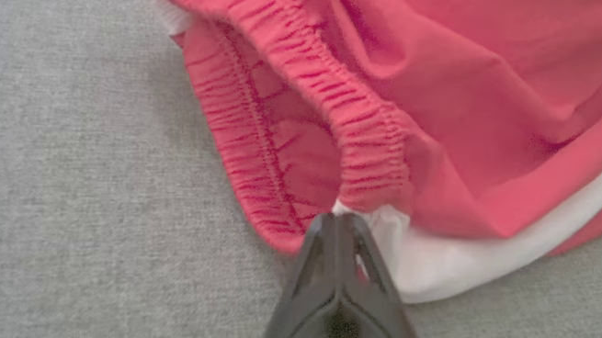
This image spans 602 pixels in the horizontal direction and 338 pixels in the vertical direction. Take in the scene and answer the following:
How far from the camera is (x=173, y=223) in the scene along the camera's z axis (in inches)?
5.38

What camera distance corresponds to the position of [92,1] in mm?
203

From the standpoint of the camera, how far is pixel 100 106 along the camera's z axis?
0.530 ft

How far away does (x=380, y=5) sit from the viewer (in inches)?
4.71

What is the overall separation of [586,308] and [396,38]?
0.385 ft

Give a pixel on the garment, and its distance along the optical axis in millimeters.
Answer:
(448, 49), 125 millimeters

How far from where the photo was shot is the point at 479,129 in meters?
0.146

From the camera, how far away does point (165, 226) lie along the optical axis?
0.136 meters

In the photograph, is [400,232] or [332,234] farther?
[400,232]

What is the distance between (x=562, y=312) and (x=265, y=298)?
0.103 metres

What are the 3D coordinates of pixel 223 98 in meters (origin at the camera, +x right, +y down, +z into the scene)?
(-0.024, -0.022, 0.143)

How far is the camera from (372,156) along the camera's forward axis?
0.107 meters

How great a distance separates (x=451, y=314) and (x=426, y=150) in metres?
0.055

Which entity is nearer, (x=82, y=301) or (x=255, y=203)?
(x=82, y=301)

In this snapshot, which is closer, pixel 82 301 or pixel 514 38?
pixel 82 301

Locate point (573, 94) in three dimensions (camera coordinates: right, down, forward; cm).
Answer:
(9.7, -2.7, 15.3)

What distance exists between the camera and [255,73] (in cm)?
13.8

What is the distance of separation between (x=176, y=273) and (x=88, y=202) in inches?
1.36
